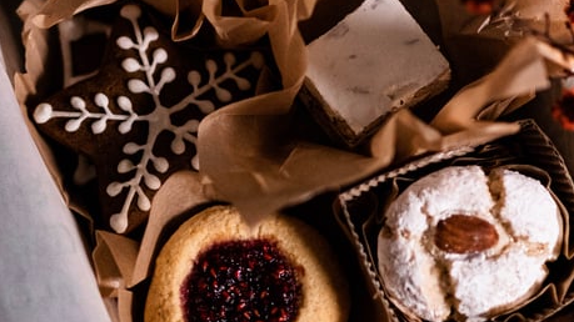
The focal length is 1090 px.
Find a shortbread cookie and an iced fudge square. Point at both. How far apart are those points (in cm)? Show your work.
Shortbread cookie: pixel (245, 302), depth ≈ 27.7 cm
Iced fudge square: pixel (370, 69), depth ≈ 28.4 cm
Gap in the image plane ≈ 6.9 cm
Depth gap = 28.4 − 27.7 = 0.7 cm
Total distance = √(gap in the image plane² + depth gap²) = √(6.9² + 0.7²) = 6.9 cm
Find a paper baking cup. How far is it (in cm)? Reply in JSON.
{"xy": [488, 155], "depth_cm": 29.2}
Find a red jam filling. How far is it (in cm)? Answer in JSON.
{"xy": [241, 295], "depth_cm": 27.8}
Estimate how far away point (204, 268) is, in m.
0.28
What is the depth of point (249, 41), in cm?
29.5
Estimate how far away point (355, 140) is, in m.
0.29
